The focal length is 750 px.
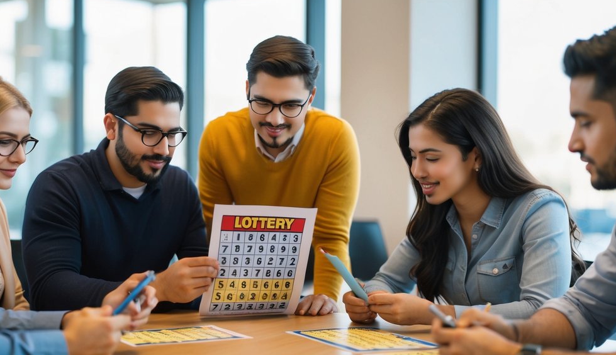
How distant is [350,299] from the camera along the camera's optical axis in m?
2.12

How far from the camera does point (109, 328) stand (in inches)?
59.4

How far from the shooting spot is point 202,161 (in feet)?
9.09

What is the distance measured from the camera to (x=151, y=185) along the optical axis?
7.80 feet

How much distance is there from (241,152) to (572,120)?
2.37 meters

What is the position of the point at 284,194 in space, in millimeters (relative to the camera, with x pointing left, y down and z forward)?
(89, 64, 2757)

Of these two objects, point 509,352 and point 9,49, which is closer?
point 509,352

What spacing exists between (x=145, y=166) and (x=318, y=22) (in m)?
3.01

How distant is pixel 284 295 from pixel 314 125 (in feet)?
2.57

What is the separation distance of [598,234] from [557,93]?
2.79ft

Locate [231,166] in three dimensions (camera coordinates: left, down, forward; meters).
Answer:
(0.28, -0.04, 2.72)

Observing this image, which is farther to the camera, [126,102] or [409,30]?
[409,30]

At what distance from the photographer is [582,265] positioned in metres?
2.35

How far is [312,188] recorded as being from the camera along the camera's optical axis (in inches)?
107

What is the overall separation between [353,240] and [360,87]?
116 centimetres

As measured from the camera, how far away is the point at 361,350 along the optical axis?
5.72ft

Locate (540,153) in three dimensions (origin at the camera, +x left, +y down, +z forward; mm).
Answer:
(-1382, -141, 4526)

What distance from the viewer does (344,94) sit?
4583 mm

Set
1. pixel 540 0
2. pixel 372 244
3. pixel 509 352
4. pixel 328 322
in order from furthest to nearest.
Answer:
pixel 540 0
pixel 372 244
pixel 328 322
pixel 509 352

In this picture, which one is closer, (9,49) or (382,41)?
(382,41)

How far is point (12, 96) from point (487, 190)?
1.46m

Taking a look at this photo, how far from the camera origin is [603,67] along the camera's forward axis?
5.05 ft

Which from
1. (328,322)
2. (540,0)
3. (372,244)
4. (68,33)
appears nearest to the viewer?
(328,322)
